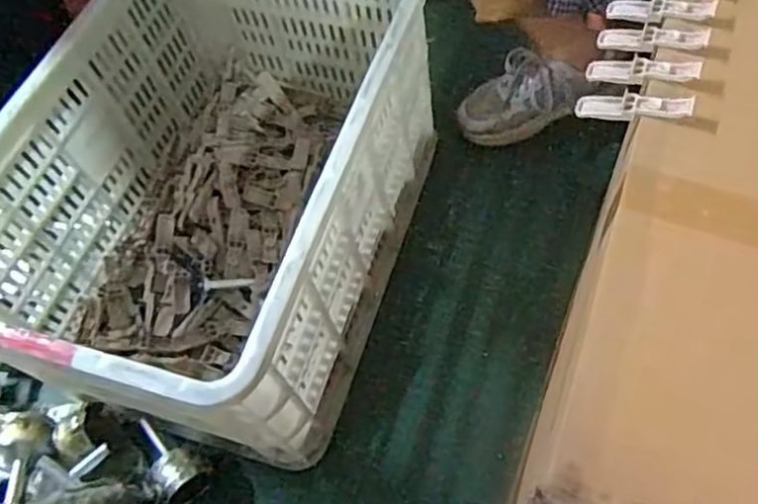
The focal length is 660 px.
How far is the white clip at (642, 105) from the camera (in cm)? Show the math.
Edge pixels: (575, 107), (694, 106)
True size ≈ 10.4 cm
Size in the image = sqrt((694 - 575)^2 + (107 - 106)^2) = 119 px
Distance from the camera = focal length * true size / size in the image = 660 * 10.4 / 119 = 57.7 cm
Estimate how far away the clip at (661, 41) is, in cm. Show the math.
Edge pixels: (597, 41), (710, 39)
True size ≈ 10.5 cm
Size in the image = sqrt((710 - 597)^2 + (41 - 39)^2) = 113 px
Distance from the camera = focal length * true size / size in the image = 660 * 10.5 / 113 = 61.3 cm
